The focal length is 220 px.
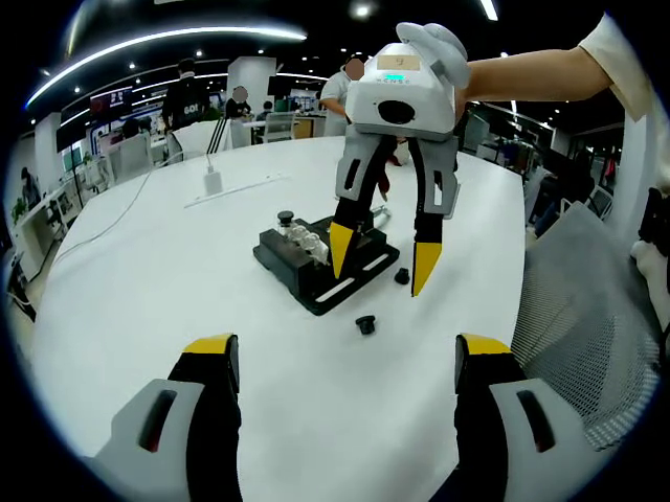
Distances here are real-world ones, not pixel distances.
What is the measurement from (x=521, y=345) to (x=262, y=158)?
885mm

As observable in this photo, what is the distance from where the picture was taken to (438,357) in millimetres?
172

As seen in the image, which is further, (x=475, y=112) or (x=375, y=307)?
(x=475, y=112)

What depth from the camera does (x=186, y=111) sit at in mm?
1549

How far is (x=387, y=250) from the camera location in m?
0.301

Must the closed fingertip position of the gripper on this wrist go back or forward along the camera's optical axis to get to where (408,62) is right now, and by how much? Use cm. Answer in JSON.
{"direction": "back", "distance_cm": 2.2}

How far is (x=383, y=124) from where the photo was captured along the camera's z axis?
0.139m

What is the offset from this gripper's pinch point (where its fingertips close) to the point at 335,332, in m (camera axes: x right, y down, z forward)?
(-0.011, 0.023, 0.078)

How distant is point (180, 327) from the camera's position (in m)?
0.167

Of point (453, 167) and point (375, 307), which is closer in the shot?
point (453, 167)

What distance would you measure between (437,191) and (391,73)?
94 millimetres

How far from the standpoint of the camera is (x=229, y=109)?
3.257 metres

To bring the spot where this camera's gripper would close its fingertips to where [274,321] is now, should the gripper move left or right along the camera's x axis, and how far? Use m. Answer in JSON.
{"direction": "left", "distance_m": 0.070}

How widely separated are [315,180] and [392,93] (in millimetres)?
458

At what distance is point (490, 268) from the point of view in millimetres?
289

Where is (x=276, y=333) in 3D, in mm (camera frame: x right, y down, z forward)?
(-61, 83, 186)

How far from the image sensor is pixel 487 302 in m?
0.229

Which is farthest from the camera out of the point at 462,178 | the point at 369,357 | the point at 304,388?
the point at 462,178

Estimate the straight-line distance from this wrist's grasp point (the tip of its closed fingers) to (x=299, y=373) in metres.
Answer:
0.073

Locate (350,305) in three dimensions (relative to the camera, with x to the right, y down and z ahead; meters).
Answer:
(0.007, 0.064, 0.221)

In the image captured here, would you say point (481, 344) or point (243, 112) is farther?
point (243, 112)

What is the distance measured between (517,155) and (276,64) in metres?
6.379

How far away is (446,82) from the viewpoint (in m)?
0.105

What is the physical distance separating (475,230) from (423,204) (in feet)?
1.013

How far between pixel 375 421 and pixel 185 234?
1.215 ft

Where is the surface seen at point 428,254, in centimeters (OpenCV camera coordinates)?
(6.5, 0.9, 16.2)

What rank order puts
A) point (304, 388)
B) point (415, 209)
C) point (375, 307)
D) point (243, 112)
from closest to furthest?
point (304, 388) < point (375, 307) < point (415, 209) < point (243, 112)
